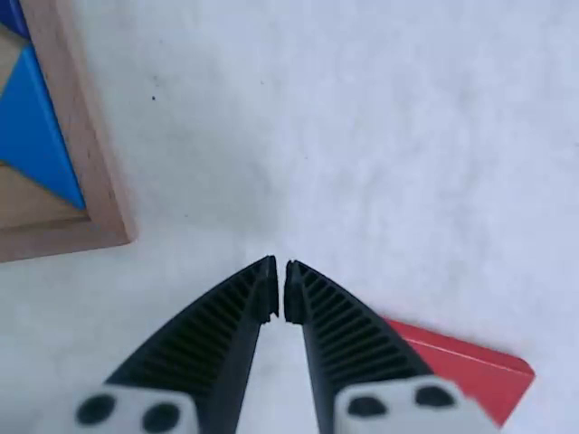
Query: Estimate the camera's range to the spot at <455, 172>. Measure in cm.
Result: About 13cm
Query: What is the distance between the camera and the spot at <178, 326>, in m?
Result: About 0.10m
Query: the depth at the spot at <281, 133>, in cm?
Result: About 13cm
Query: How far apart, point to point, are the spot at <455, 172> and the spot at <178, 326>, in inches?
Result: About 4in
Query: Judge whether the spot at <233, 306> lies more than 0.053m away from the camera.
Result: Yes
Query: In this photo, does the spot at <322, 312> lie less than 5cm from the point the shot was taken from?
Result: No
